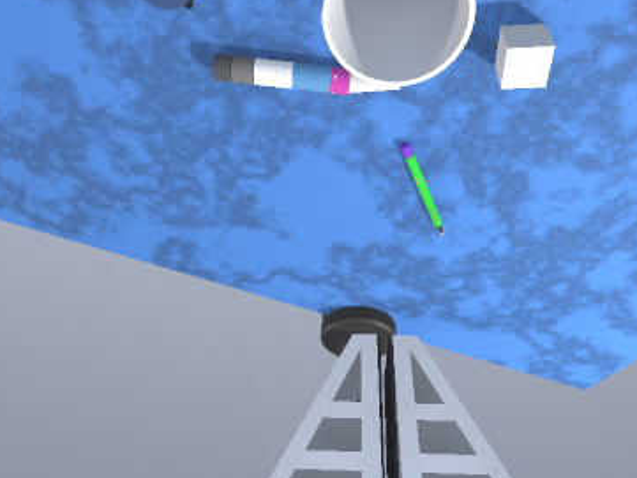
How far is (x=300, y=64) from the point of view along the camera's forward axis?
416mm

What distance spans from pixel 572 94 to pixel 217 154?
0.950 ft

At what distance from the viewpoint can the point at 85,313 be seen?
6.300ft

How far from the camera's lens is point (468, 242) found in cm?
55.3

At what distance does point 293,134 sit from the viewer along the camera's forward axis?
473 millimetres

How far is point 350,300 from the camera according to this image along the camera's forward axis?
2.086 ft

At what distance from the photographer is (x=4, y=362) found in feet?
7.257

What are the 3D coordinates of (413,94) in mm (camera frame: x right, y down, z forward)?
(74, -111, 437)

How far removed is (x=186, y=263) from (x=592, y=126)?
0.410 metres

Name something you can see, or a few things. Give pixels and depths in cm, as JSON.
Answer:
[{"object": "cup", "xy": [397, 4], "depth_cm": 36.0}, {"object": "marker", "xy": [290, 74], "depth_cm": 41.3}, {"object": "cube", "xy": [524, 55], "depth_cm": 37.5}, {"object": "pen", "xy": [422, 186], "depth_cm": 49.3}]

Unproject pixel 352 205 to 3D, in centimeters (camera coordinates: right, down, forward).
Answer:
(3.2, -3.1, 52.7)

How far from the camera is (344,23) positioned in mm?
323

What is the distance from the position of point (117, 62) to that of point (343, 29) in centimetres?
20.3

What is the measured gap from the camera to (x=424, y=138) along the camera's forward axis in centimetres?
46.6
